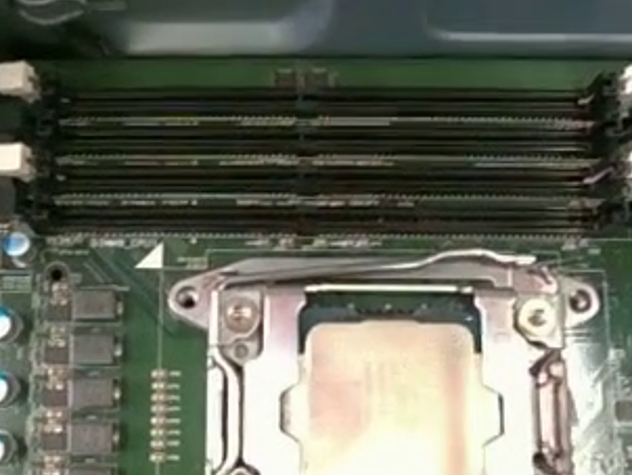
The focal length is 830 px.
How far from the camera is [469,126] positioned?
0.697ft

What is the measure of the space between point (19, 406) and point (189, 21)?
0.102 m

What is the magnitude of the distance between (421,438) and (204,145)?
3.39 inches

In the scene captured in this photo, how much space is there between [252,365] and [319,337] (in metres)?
0.017

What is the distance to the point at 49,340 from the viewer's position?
19.1cm

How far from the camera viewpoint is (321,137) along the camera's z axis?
20.7 cm

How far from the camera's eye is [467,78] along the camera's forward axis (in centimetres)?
21.7

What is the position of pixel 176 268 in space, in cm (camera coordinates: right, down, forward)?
(-3.4, 0.8, 19.9)

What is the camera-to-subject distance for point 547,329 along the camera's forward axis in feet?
0.648

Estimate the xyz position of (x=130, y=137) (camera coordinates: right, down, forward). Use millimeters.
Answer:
(-45, -24, 203)

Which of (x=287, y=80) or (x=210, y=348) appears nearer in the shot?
(x=210, y=348)

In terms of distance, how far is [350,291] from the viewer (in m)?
0.197

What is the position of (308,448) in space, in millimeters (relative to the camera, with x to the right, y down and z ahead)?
(-2, 48, 185)

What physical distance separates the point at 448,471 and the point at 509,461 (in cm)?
1.4

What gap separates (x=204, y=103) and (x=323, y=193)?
37 mm

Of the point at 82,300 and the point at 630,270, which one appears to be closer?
the point at 82,300

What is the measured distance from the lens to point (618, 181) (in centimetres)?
20.2

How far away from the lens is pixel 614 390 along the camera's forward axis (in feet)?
0.661

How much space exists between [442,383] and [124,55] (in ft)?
0.374

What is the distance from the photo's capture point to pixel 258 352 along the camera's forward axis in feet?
0.629
